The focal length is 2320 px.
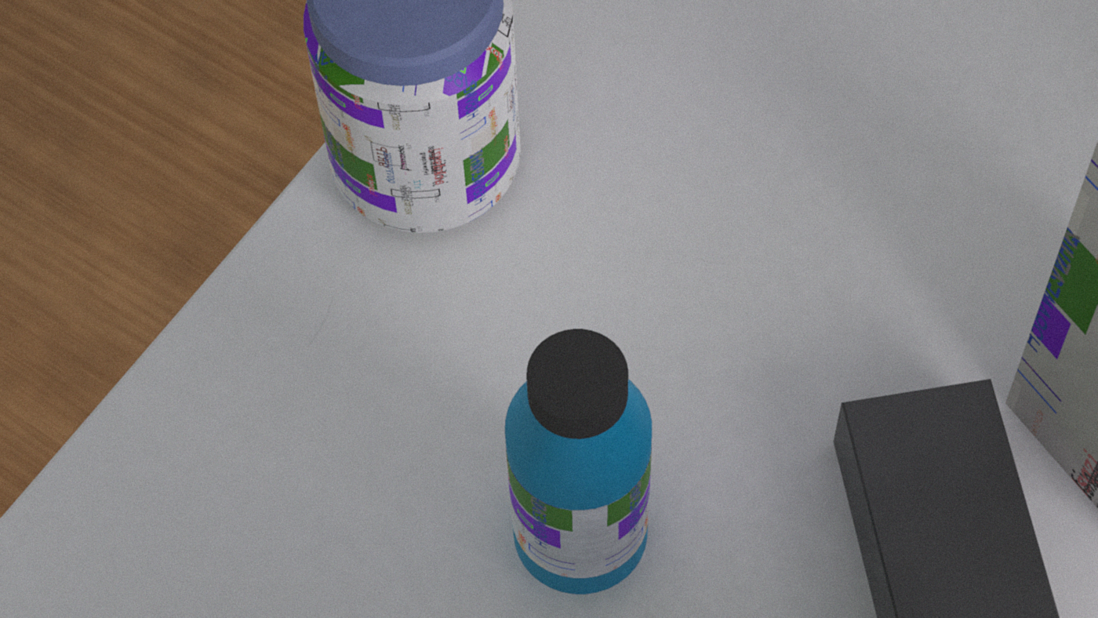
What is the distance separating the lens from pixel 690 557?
0.778 m

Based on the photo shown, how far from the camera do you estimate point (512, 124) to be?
0.815 m

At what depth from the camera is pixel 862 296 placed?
2.703 feet

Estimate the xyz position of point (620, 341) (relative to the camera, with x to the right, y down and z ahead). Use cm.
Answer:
(2.5, 1.1, 81.7)

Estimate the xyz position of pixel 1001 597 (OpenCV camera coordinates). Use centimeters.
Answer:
(14.3, 9.1, 73.5)

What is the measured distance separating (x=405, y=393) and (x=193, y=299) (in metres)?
0.086

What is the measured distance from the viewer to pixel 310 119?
1.681m

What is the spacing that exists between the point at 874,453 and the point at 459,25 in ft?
0.638

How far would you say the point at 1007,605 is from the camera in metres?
0.734

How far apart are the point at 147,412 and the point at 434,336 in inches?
4.09

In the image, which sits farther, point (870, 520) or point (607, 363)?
point (870, 520)

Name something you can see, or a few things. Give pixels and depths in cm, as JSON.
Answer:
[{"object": "bottle", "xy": [579, 464], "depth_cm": 69.2}]

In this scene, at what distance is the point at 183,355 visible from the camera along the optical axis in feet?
2.684

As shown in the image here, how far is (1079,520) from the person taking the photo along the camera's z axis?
0.782m

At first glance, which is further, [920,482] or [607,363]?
[920,482]

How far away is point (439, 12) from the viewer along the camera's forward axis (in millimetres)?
753

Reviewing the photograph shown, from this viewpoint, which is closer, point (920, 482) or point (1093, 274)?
point (1093, 274)

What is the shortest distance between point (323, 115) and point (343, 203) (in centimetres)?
5.4
